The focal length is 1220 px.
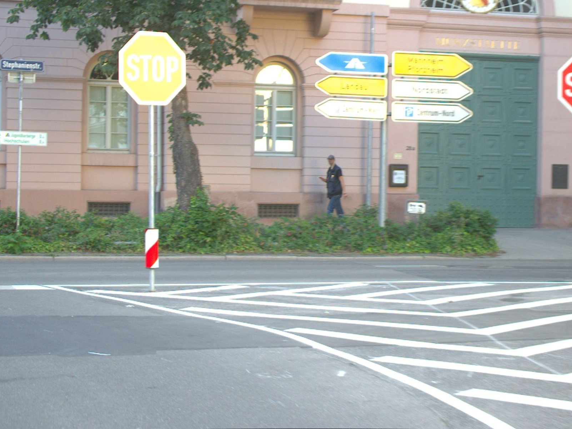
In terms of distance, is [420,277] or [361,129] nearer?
[420,277]

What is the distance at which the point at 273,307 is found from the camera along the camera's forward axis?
13.7 meters

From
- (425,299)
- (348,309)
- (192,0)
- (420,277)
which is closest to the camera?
(348,309)

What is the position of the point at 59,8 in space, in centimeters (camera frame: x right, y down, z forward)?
(-439, -397, 2375)

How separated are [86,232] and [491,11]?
13.1m

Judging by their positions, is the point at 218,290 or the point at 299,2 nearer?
the point at 218,290

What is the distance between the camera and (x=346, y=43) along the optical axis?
30.1 metres

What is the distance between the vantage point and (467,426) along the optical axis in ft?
24.5

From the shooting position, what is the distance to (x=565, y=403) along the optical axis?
8.17 meters

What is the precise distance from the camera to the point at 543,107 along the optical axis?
3217 cm

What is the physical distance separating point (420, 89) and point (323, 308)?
12377mm

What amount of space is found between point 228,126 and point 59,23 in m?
6.52

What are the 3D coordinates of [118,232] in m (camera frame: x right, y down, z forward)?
(-3.23, 0.34, 23.62)

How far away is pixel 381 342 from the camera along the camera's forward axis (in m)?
11.1

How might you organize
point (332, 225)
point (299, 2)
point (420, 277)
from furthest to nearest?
point (299, 2), point (332, 225), point (420, 277)

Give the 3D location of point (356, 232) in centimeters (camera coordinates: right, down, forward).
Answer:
(148, 37, 2564)

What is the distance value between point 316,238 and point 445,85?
4.24m

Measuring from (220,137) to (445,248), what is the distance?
7201 mm

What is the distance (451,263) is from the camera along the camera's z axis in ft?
69.8

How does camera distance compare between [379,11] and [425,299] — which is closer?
[425,299]

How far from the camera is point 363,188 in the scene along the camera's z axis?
30.3 metres

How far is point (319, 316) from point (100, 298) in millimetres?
2858

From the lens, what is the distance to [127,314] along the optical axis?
12.9 metres
